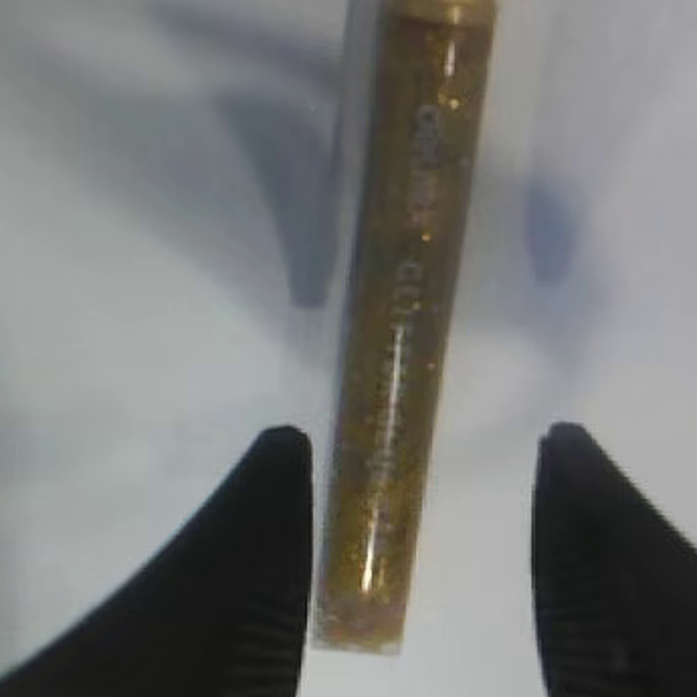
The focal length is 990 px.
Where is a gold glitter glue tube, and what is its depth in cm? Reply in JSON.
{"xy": [435, 43], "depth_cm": 11.8}
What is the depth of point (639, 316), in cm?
14.6
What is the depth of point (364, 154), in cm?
13.4
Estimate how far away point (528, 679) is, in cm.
16.7
